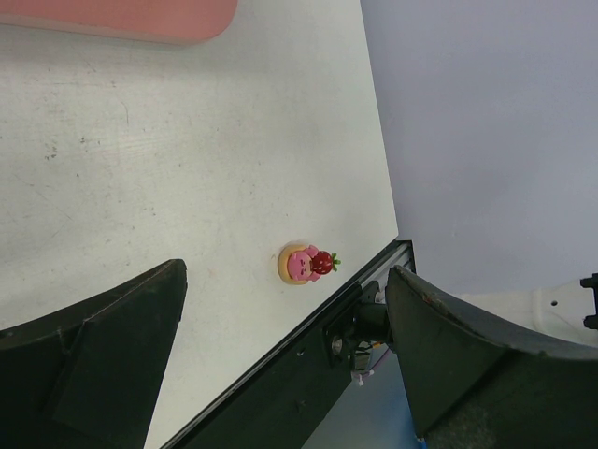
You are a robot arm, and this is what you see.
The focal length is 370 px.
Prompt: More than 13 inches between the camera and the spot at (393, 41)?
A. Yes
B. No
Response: A.

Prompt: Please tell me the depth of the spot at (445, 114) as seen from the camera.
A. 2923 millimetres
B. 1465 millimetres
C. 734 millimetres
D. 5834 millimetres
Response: C.

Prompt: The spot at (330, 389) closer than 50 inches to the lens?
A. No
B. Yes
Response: B.

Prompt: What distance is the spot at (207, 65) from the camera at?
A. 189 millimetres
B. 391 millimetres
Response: B.

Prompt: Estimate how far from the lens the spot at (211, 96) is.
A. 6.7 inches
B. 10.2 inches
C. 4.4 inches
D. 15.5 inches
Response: D.

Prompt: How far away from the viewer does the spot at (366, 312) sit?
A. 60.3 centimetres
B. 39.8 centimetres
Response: A.

